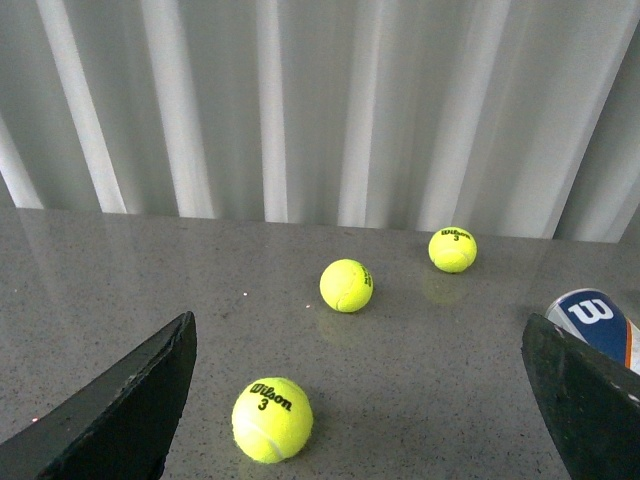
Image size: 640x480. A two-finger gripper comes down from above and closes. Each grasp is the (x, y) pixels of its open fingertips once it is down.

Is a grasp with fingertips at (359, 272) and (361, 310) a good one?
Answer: Yes

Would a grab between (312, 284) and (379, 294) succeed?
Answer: Yes

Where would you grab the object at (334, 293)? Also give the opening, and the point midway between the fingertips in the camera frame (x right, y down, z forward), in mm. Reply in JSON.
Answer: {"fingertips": [[315, 282], [377, 292]], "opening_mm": 79, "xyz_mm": [33, 53, 504]}

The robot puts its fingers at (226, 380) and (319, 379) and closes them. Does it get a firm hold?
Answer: No

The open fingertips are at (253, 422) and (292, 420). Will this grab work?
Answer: No

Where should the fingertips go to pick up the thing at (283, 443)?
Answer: [[220, 425], [324, 420]]

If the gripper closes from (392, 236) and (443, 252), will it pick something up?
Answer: No

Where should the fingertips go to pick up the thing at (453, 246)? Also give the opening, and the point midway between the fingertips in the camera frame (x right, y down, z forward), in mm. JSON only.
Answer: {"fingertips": [[426, 241], [479, 257]], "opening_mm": 81, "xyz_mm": [201, 6, 602]}

